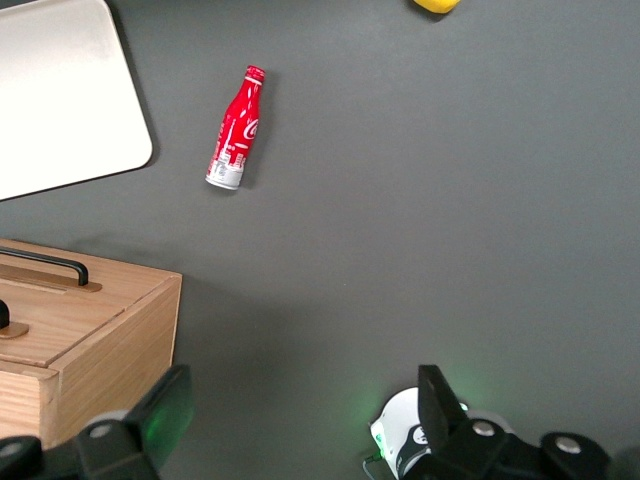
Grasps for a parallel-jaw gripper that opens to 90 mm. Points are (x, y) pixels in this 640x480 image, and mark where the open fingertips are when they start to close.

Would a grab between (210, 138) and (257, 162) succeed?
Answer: Yes

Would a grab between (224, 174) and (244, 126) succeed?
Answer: No

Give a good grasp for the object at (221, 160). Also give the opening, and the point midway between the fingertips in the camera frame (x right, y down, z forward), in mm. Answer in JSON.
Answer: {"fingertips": [[219, 121], [262, 137]], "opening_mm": 71, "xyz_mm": [-131, -175, 606]}

